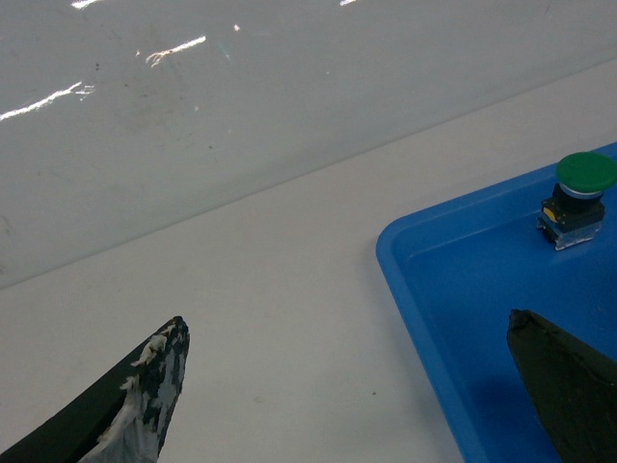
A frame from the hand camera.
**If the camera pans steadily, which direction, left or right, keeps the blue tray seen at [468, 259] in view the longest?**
right

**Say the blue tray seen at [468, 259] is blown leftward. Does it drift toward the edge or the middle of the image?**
the middle

